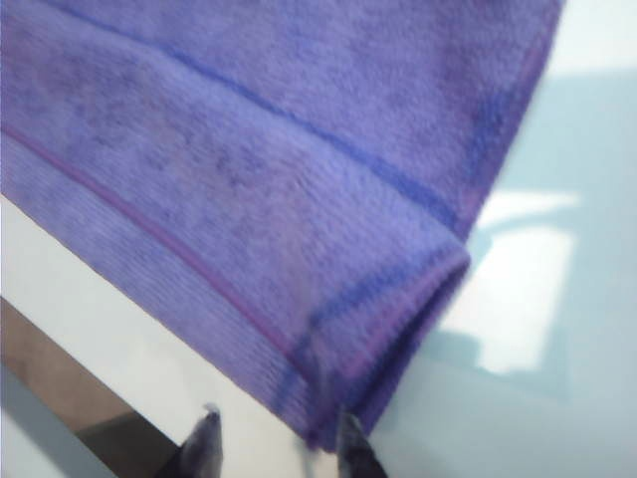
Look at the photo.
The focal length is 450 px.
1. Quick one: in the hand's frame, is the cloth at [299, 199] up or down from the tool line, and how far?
21 millimetres up
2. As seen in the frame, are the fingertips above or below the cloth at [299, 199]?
below
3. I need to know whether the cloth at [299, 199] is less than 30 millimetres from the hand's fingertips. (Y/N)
N
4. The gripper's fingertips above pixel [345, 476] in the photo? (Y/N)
Y
